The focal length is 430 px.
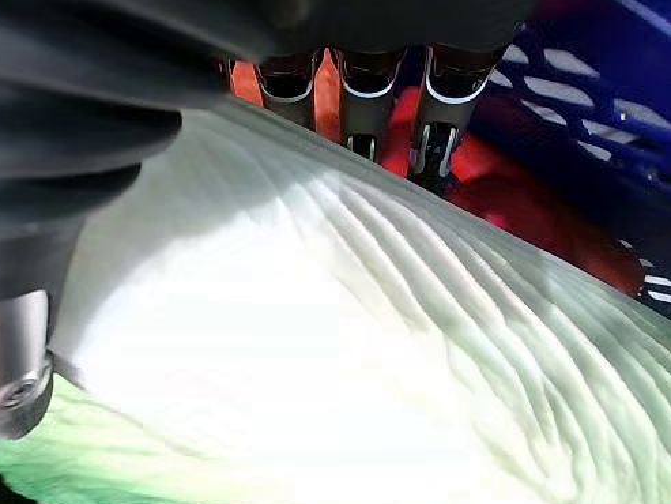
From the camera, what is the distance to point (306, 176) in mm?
111

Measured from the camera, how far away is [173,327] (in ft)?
0.33

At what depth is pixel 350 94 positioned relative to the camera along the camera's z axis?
0.464 ft

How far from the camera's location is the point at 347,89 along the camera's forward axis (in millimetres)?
141

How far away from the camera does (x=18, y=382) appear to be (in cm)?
7.9

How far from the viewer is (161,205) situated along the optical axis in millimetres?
101

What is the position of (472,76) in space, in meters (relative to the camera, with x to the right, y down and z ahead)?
(0.036, -0.047, 0.124)

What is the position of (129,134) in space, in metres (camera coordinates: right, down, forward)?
(-0.029, -0.017, 0.062)

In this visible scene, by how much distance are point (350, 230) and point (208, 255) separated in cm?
3.5

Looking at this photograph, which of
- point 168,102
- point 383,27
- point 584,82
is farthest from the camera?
point 584,82

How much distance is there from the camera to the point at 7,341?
0.07 m

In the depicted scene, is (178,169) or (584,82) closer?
(178,169)

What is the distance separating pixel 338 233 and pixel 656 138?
132 mm

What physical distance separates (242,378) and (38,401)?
1.65 inches

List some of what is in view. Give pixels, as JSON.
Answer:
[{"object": "cabbage", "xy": [379, 369]}]

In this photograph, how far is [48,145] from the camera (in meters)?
0.05

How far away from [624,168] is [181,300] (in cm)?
18.1

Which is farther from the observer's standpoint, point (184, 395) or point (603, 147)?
point (603, 147)
